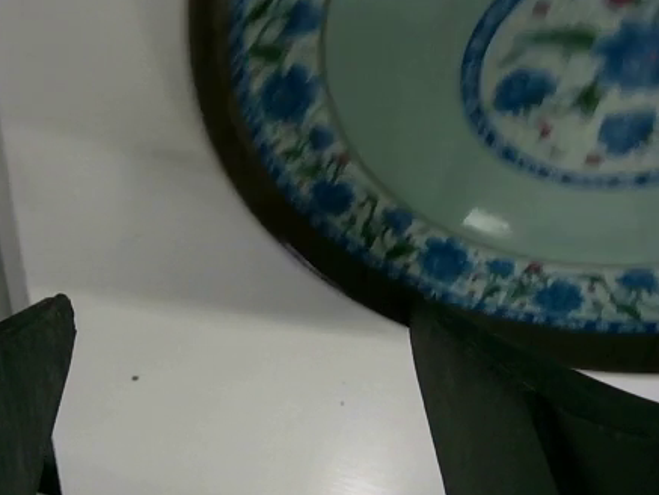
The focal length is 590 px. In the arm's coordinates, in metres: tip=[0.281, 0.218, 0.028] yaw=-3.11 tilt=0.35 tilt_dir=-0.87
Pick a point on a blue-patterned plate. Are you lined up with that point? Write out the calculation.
Blue-patterned plate: pixel (487, 70)
Where the gripper would land: (256, 267)
Error right in the picture ≈ 0.050 m
Error up in the picture ≈ 0.060 m
Picture right, in the arm's axes = (cos(yaw), sin(yaw)) = (cos(-3.11), sin(-3.11)) = (-1.000, -0.032)
Picture up, in the arm's axes = (-sin(yaw), cos(yaw)) = (0.032, -1.000)
Move = error right × picture right + error up × picture up = 0.050 × (-1.000, -0.032) + 0.060 × (0.032, -1.000) = (-0.048, -0.062) m
Goal = tip + move = (0.281, 0.218) + (-0.048, -0.062) = (0.233, 0.156) m
Distance to move = √((-0.048)² + (-0.062)²) = 0.078 m
Lined up (within 0.02 m)? 0.078 ≥ 0.02, so no
